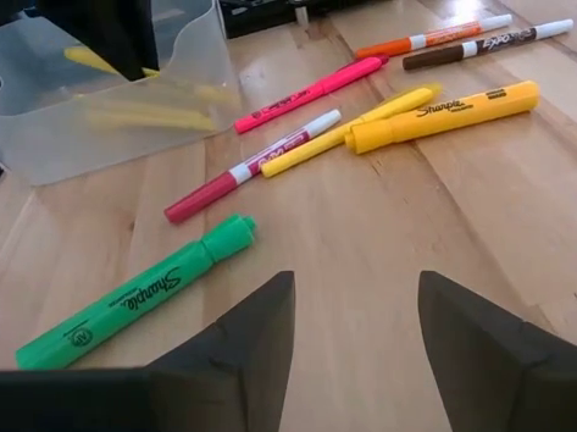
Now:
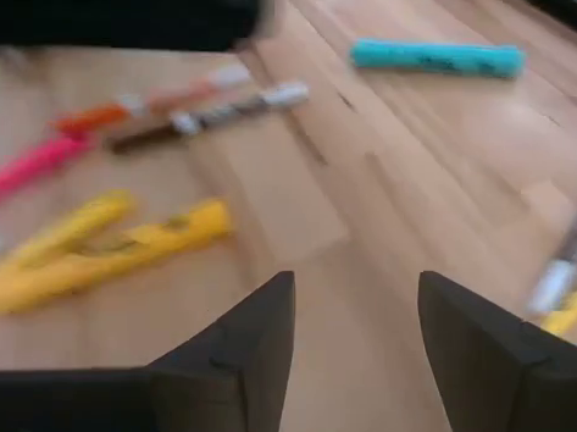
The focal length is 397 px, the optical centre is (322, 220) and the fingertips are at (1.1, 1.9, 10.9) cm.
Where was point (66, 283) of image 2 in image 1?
[410, 130]
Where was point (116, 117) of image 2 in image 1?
[406, 48]
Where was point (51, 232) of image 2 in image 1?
[386, 104]
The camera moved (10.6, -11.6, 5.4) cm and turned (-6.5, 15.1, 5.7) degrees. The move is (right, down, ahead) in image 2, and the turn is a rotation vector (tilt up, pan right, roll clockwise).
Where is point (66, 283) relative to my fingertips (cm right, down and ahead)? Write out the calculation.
In image 1: (410, 130)
Lens distortion: small
Without the rotation = (410, 130) rotated by (6.5, -15.1, -5.7) degrees = (293, 80)
Disparity in x = 293 - 66 = 227 px
Pixels from centre = 293 - 322 = -29 px
Depth = (focal length · move right - pixels from centre · move ahead) / disparity = (397 · 10.6 - (-29) · 5.4) / 227 = (4208.2 - (-156.6)) / 227 = 4364.8 / 227 = 19.2 cm
Right of the camera ≈ -12.5 cm
Down from the camera ≈ 3.1 cm
From the fingertips = (right, down, depth) - fingertips = (-12.5, 3.1, 19.2) - (1.1, 1.9, 10.9) = (-13.6, 1.2, 8.3) cm
Would the fingertips close on that exact spot? no
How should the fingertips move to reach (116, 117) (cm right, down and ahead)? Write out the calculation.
In image 1: (406, 48)
Lens distortion: small
Without the rotation = (406, 48) rotated by (6.5, -15.1, -5.7) degrees = (281, -8)
Disparity in x = 281 - 116 = 165 px
Pixels from centre = 281 - 322 = -41 px
Depth = (focal length · move right - pixels from centre · move ahead) / disparity = (397 · 10.6 - (-41) · 5.4) / 165 = (4208.2 - (-221.4)) / 165 = 4429.6 / 165 = 26.8 cm
Right of the camera = (x - centre x) · depth / focal length = (116 - 322) · 26.8 / 397 = -13.9 cm
Down from the camera = (y - centre y) · depth / focal length = (117 - 220) · 26.8 / 397 = -7.0 cm
From the fingertips = (right, down, depth) - fingertips = (-13.9, -7.0, 26.8) - (1.1, 1.9, 10.9) = (-15.0, -8.9, 15.9) cm
Would the fingertips close on that exact spot? no
